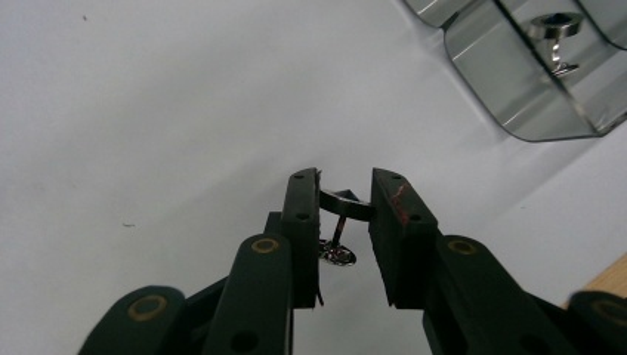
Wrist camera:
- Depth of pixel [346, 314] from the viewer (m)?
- 0.147 metres.
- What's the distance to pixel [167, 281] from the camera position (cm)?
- Approximately 14.6 centimetres.
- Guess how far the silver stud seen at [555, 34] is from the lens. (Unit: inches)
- Looks like 5.1 inches.
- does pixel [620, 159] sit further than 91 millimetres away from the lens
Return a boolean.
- True
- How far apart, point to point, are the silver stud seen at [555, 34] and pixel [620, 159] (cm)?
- About 6.7 centimetres.
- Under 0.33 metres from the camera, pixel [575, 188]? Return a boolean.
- True
